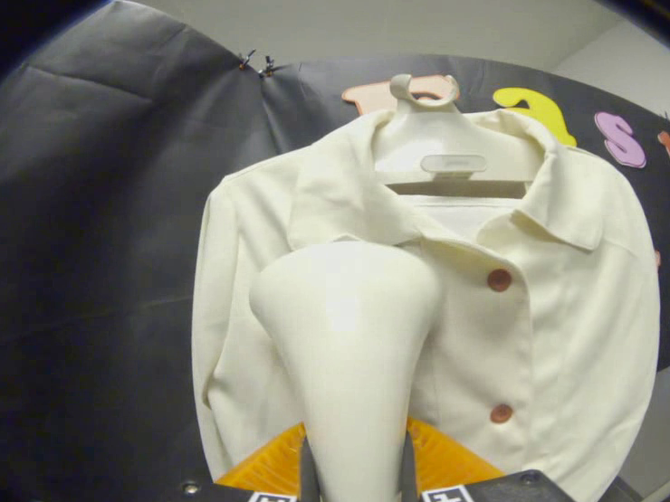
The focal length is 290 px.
quick q: the cream jacket located at x=553, y=334 under 6 centimetres from the cam?
No.
quick q: pixel x=579, y=378 under 5 centimetres from the cam?
No.
quick q: pixel x=458, y=269 under 30 centimetres from the cam?
Yes.
quick q: pixel x=476, y=329 under 20 centimetres from the cam?
Yes.
quick q: pixel x=406, y=119 under 10 centimetres from the cam?
No.
quick q: pixel x=503, y=220 under 8 centimetres from the cam?
No.
please estimate depth for pixel x=483, y=404
(Unit: cm) Spell it out.
Thirteen centimetres.
Does pixel x=344, y=402 sit beyond the 20 centimetres mark from the camera?
No.
